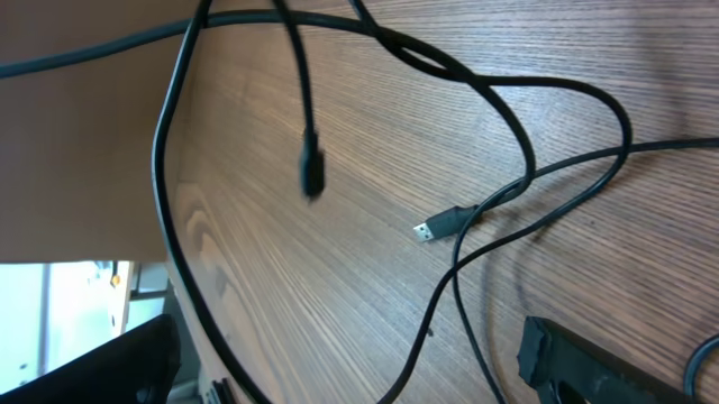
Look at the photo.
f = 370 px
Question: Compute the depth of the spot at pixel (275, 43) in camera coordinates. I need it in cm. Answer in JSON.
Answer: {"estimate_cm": 43.0}

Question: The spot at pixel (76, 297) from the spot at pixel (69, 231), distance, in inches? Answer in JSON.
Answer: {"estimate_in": 73.1}

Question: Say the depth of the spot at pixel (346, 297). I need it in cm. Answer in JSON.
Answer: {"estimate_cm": 30.5}

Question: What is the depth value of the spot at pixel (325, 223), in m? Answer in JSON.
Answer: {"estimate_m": 0.334}

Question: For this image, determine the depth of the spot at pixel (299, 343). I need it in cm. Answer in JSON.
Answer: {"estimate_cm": 35.9}

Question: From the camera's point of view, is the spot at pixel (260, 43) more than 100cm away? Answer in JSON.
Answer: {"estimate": false}

